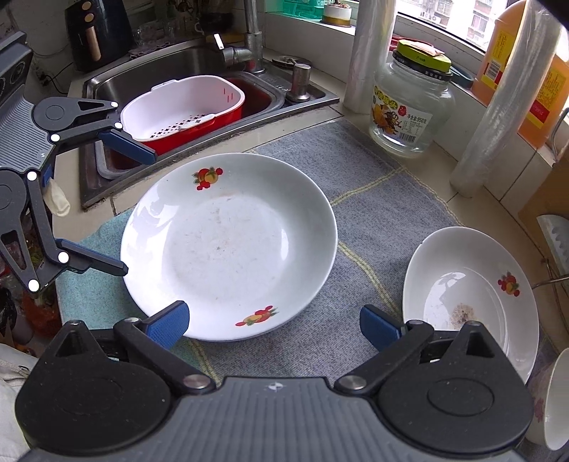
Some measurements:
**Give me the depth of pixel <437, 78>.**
9 in

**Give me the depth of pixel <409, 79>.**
10 in

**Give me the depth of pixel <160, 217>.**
9 in

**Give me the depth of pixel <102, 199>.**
11 in

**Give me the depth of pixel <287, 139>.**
13 in

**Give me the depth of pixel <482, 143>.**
9 in

